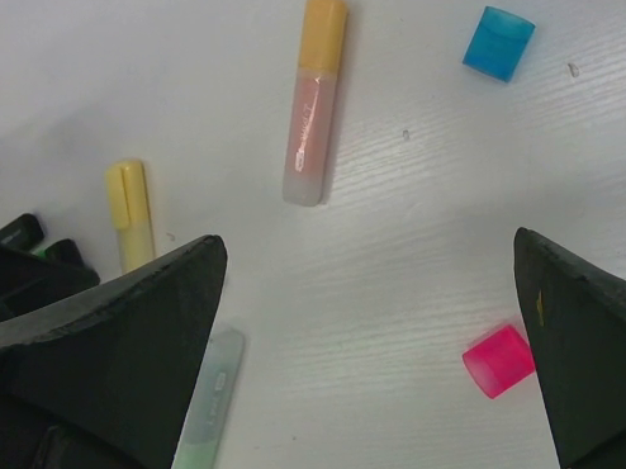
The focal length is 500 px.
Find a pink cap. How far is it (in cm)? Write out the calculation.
Location: (499, 360)
Edges: (485, 339), (515, 383)
Size in the image = √((515 - 485)² + (383 - 339)²) = 53 px
Real size ≈ 2.6 cm
Depth = focal length × real size / size in the image = 500 × 2.6 / 53 = 24.5 cm
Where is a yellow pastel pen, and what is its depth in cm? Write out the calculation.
Location: (124, 175)
Edges: (112, 218), (148, 213)
Size in the image = √((148 - 112)² + (218 - 213)²) = 36 px
Real size ≈ 2.3 cm
Depth = focal length × real size / size in the image = 500 × 2.3 / 36 = 31.9 cm
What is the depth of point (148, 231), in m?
0.34
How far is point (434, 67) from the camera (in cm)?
27.1
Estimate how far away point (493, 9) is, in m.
0.25
